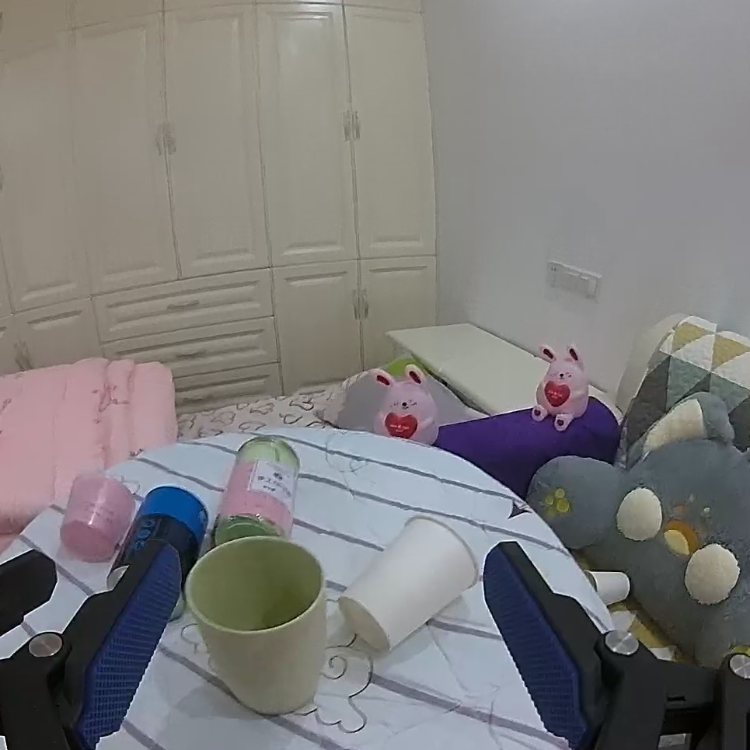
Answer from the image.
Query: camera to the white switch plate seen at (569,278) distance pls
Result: 1.326 m
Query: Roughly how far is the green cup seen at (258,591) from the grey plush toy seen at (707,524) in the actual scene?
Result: 0.693 m
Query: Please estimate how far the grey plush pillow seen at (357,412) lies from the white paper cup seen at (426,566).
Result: 1.129 m
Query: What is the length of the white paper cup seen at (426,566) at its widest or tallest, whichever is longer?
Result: 0.099 m
